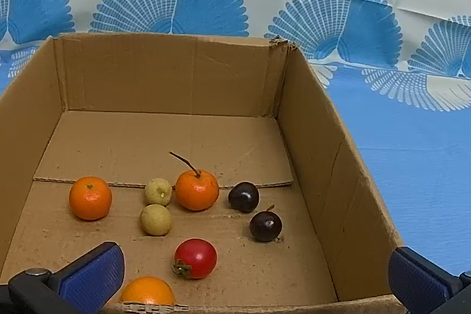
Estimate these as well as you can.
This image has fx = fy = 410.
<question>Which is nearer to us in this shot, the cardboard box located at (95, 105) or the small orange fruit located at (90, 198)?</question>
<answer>The small orange fruit is in front.</answer>
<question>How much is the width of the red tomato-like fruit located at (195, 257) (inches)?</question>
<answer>The red tomato-like fruit located at (195, 257): about 1.3 inches.</answer>
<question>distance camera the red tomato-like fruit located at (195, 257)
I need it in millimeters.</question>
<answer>Roughly 298 millimeters from the viewpoint.</answer>
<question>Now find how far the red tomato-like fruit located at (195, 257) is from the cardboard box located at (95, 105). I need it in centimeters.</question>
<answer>Straight line: 27.8 centimeters.</answer>
